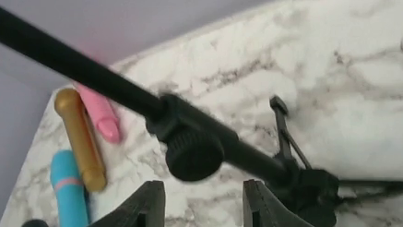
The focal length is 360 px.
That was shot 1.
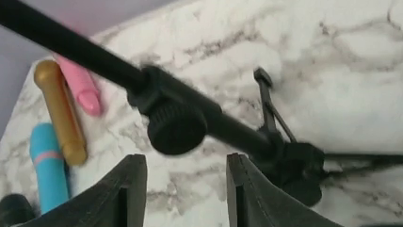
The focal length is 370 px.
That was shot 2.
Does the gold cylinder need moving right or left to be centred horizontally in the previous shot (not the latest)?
right
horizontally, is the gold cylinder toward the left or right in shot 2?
left
